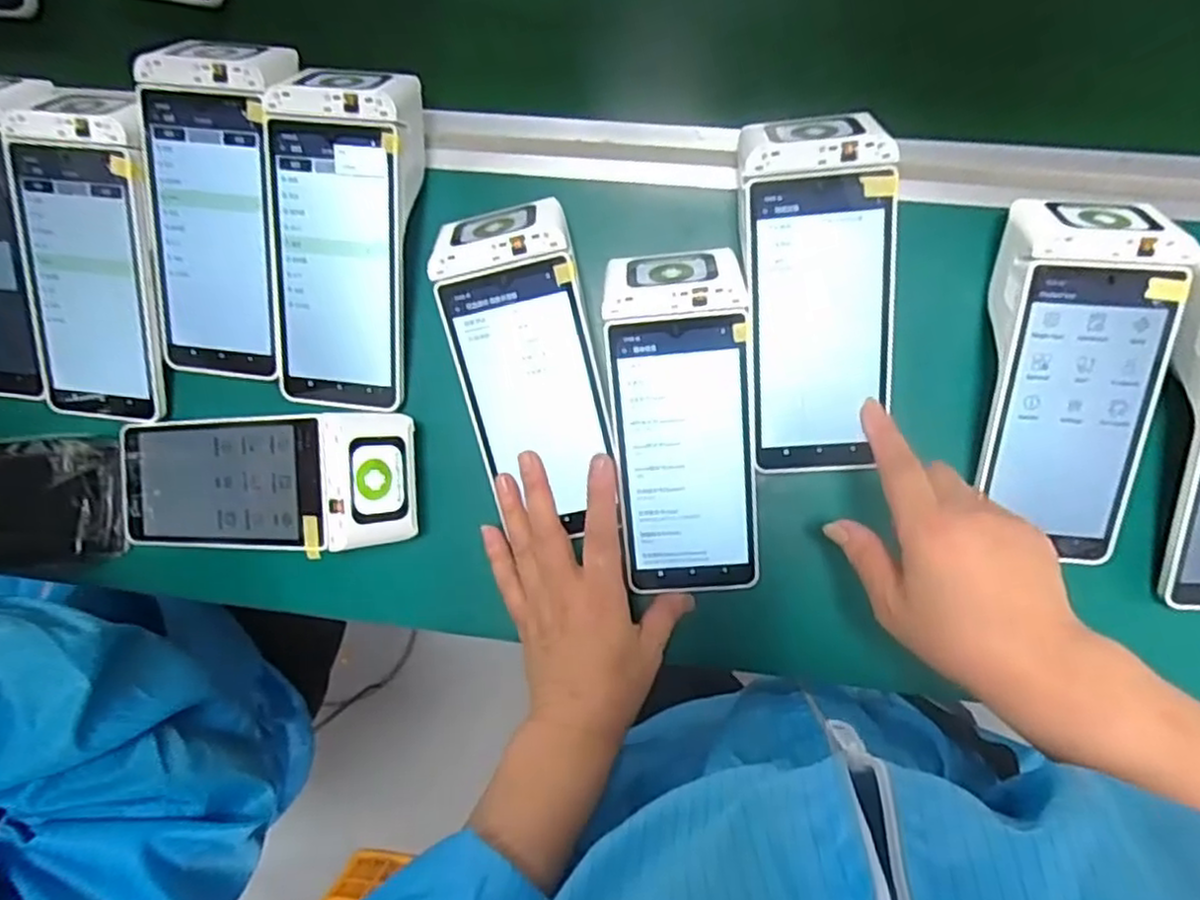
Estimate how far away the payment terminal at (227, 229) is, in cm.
43.6
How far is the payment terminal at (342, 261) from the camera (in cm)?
43.5
